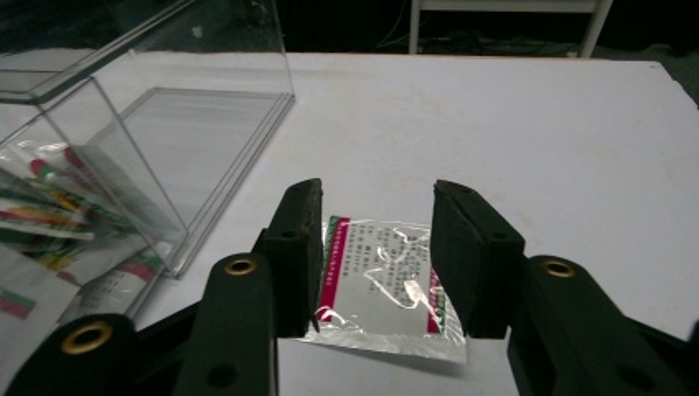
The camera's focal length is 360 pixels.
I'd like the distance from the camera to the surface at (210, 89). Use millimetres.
205 millimetres

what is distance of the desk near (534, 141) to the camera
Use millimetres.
253 millimetres

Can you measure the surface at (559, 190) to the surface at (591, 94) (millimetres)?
125 millimetres

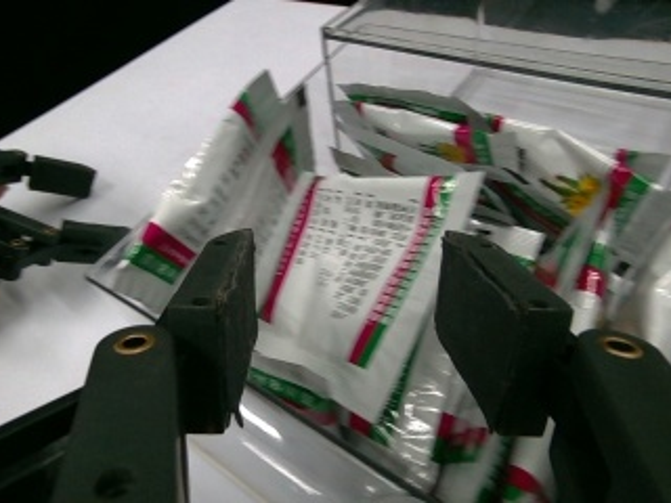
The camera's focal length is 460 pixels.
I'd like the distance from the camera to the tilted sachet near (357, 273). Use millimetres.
146 millimetres

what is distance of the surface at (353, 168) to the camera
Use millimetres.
196 millimetres

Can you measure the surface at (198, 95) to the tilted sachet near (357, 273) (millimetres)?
324 millimetres

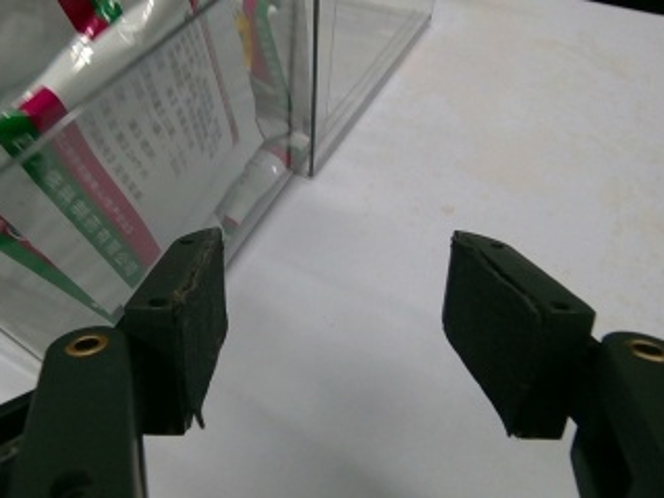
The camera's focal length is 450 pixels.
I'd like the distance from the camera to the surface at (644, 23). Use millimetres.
341 millimetres

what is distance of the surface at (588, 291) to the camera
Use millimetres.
190 millimetres

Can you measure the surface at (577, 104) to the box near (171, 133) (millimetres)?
247 millimetres

